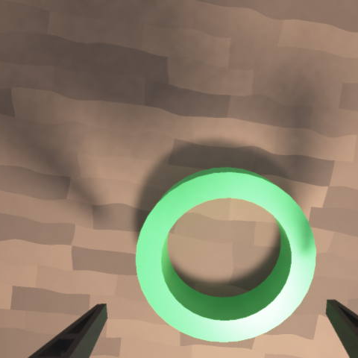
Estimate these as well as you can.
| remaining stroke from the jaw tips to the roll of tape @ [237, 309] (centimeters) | 3.7 |
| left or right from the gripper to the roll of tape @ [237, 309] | right |
